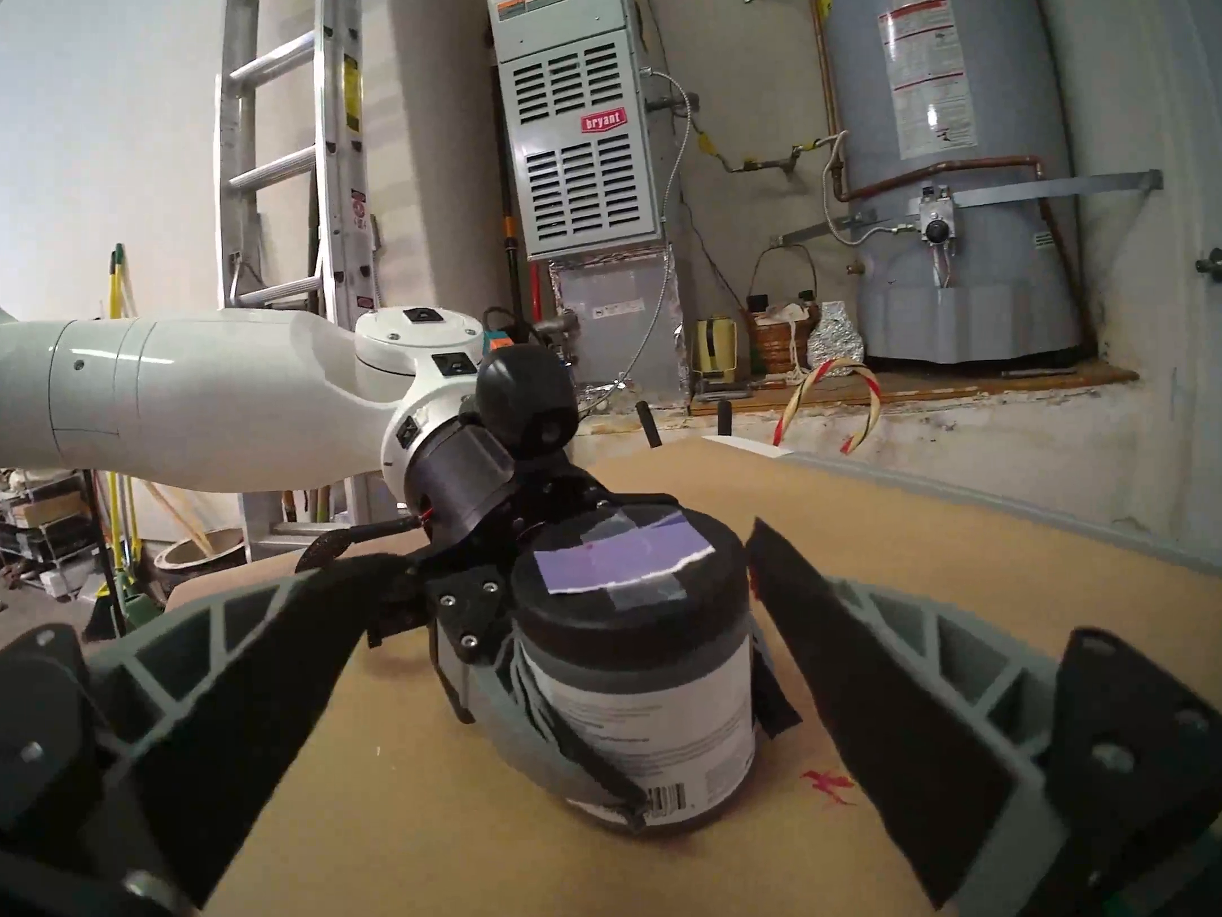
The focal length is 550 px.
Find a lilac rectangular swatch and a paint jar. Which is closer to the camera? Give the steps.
Lilac rectangular swatch: at (655, 549), depth: about 15.1 cm
Paint jar: at (645, 665), depth: about 12.4 cm
Depths: 12.4 < 15.1
Answer: paint jar
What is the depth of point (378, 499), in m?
1.264
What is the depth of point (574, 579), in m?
0.142
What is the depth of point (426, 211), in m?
1.493
